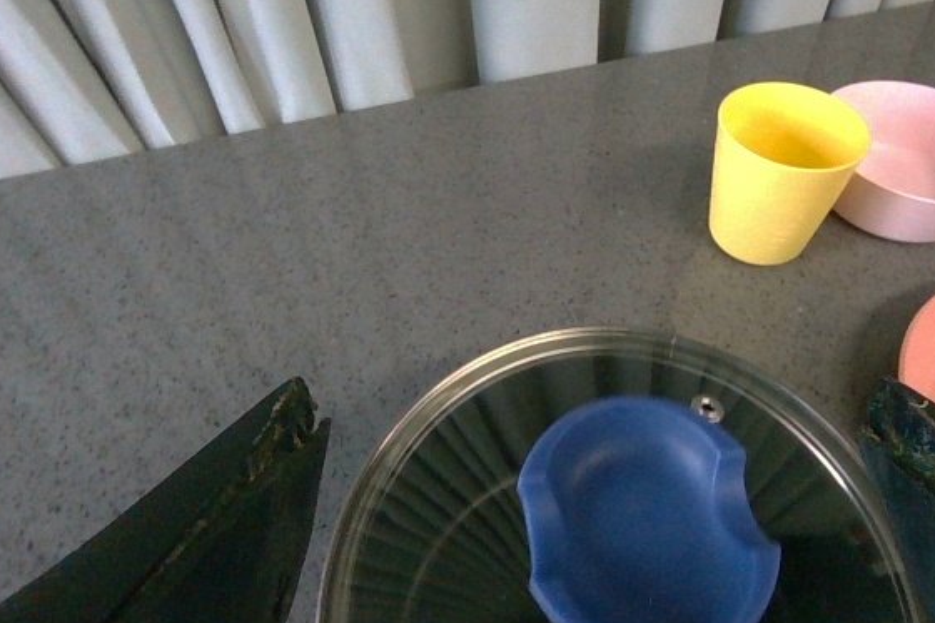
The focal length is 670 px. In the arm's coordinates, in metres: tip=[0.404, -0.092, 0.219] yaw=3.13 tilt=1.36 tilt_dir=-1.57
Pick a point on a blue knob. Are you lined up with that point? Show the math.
Blue knob: pixel (646, 521)
Where the gripper would land, going straight down: (557, 561)
Gap right in the picture ~ 0.022 m
Gap up in the picture ~ 0.011 m
Picture right, in the arm's axes = (cos(yaw), sin(yaw)) = (cos(3.13), sin(3.13)) = (-1.000, 0.012)
Picture up, in the arm's axes = (-sin(yaw), cos(yaw)) = (-0.012, -1.000)
Move = gap right * picture right + gap up * picture up = 0.022 * (-1.000, 0.012) + 0.011 * (-0.012, -1.000) = (-0.022, -0.011) m
Goal = tip + move = (0.404, -0.092) + (-0.022, -0.011) = (0.382, -0.103) m
Distance to move = sqrt((-0.022)**2 + (-0.011)**2) = 0.025 m
Lined up (within 0.02 m)? 0.025 >= 0.02, so no
